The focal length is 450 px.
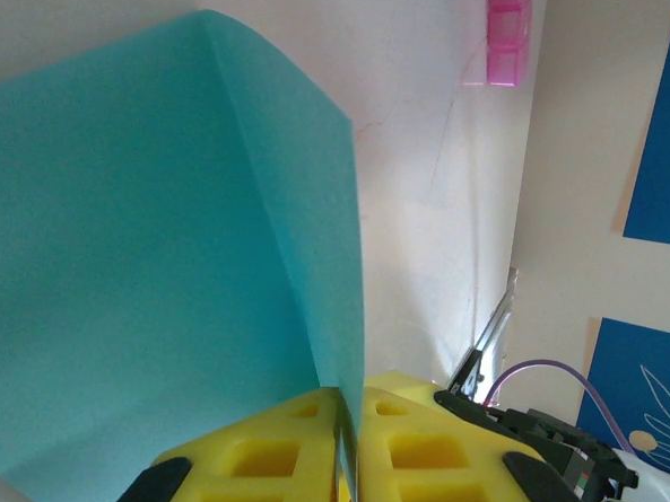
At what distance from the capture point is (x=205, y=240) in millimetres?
132

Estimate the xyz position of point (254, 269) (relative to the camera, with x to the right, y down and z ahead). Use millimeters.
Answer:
(-28, 6, 153)

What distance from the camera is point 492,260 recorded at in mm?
493

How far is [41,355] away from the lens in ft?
0.323

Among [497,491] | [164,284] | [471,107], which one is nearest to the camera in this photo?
[497,491]

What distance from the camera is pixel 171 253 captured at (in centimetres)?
12.2

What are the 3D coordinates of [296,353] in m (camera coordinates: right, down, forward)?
(-0.016, 0.043, 0.186)

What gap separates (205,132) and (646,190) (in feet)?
1.959

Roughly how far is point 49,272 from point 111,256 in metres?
0.014

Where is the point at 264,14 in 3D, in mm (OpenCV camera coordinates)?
(-21, -72, 133)

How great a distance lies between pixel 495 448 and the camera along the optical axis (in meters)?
0.065

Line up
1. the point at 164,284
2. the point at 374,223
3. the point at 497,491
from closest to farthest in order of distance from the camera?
the point at 497,491 → the point at 164,284 → the point at 374,223

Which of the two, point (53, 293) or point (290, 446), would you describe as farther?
point (53, 293)

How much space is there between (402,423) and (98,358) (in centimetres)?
7.9

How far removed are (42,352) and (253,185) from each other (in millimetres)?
74

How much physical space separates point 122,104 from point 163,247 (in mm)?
38

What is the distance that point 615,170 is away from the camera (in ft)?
1.811

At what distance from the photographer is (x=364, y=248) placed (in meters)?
0.221

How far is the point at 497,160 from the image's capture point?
1.401 feet

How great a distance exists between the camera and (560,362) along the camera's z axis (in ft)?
2.096

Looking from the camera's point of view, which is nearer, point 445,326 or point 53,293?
point 53,293

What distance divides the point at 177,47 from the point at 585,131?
0.577 meters

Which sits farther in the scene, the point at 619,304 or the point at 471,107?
the point at 619,304
